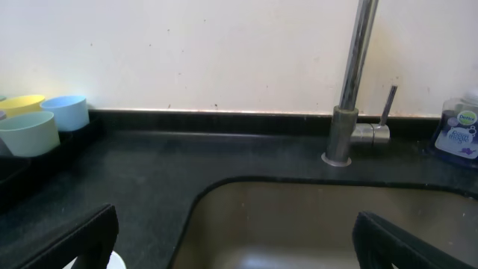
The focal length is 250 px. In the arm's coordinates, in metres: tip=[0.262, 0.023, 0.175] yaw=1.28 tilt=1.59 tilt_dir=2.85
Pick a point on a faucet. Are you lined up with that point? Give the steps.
Faucet: pixel (351, 97)
Spot straight below the gripper: below the picture
Error right in the picture ≈ 0.161 m
Error up in the picture ≈ 0.279 m
Picture right, in the arm's axes = (cos(yaw), sin(yaw)) = (cos(1.28), sin(1.28)) = (0.287, 0.958)
Picture up, in the arm's axes = (-sin(yaw), cos(yaw)) = (-0.958, 0.287)
Move = error right · picture right + error up · picture up = 0.161 · (0.287, 0.958) + 0.279 · (-0.958, 0.287) = (-0.221, 0.234) m
Target = tip + move = (0.262, 0.023) + (-0.221, 0.234) = (0.041, 0.257) m
Distance to move = √((-0.221)² + 0.234²) = 0.322 m
Lined up (within 0.02 m)? 0.322 ≥ 0.02, so no
